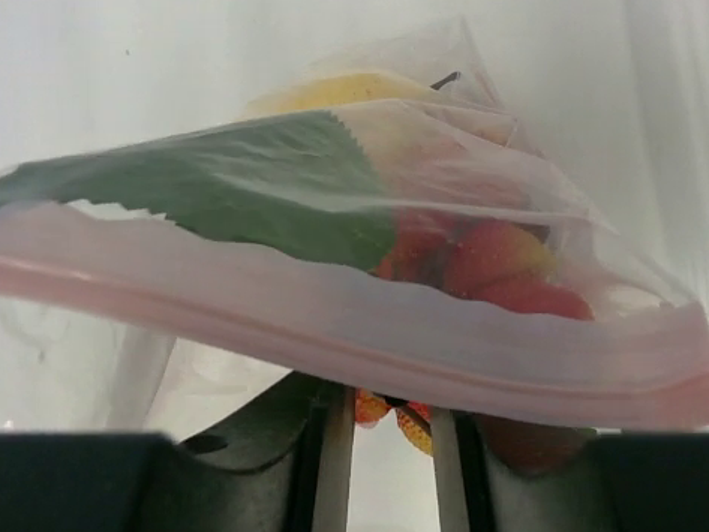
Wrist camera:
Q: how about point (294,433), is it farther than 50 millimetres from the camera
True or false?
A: True.
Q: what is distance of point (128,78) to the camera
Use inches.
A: 18.3 inches.
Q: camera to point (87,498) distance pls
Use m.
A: 0.033 metres.
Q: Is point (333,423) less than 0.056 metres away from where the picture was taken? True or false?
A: False.
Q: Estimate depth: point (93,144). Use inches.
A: 19.2 inches.
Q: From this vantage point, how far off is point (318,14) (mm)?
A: 380 millimetres.
